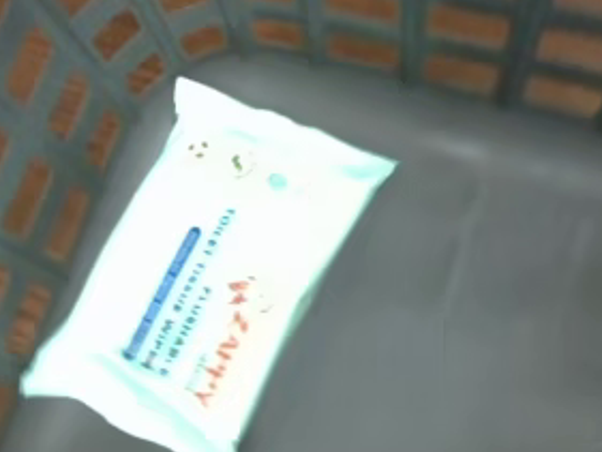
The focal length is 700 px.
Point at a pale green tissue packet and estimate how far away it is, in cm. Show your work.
Location: (258, 189)
Edges: (129, 433), (286, 118)
Apparent size = sqrt((286 - 129)**2 + (433 - 118)**2) = 352 px
True size ~ 12.8 cm
Depth = focal length * true size / apparent size = 700 * 12.8 / 352 = 25.5 cm
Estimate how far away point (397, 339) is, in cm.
24.6
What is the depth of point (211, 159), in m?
0.246
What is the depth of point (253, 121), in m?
0.260
